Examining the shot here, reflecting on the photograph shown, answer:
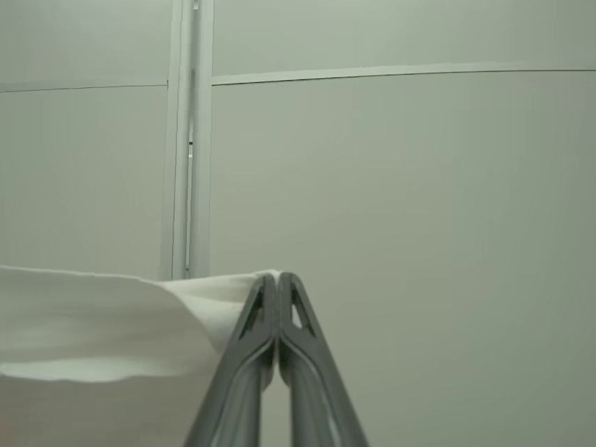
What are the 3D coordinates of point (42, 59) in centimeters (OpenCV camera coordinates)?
(-45.0, -29.0, 56.5)

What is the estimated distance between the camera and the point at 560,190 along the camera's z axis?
0.51 meters

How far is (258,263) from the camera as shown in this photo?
1.634ft

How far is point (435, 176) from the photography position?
1.686 feet

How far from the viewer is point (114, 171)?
53.0 cm

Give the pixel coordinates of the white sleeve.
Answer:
(37, 310)

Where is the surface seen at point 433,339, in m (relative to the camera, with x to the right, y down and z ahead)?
(0.183, 0.158, 0.478)

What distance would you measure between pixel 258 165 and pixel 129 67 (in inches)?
11.10

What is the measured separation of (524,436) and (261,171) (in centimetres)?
50.5

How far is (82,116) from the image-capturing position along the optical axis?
546 mm

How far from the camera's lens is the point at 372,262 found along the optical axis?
19.55 inches

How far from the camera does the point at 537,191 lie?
508 mm

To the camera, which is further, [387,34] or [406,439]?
[387,34]

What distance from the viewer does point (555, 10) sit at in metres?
0.55

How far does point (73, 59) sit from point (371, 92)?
0.51m

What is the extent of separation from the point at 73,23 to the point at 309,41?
16.60 inches

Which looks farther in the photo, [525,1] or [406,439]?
[525,1]
